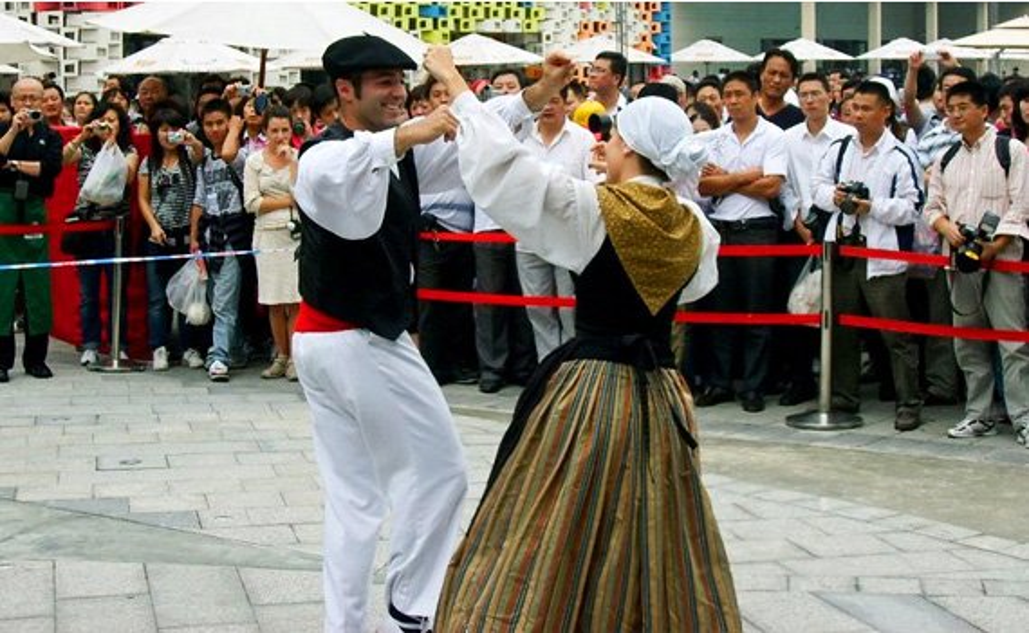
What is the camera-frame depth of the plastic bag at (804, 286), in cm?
969.5
